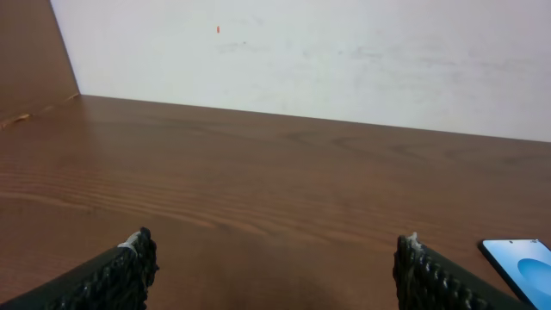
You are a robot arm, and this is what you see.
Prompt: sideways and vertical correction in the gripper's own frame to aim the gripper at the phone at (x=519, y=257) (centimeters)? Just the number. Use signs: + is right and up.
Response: (+26.4, -16.2)

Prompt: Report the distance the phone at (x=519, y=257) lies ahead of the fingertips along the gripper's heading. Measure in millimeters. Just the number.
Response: 152

